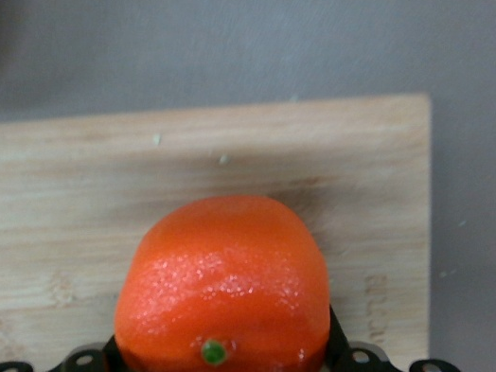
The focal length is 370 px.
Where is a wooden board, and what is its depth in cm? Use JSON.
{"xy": [57, 199], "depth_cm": 17.0}
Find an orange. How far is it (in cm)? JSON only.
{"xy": [222, 314], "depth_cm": 10.4}
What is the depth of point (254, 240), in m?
0.111
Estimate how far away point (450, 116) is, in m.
0.175
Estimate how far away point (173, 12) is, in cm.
16.8
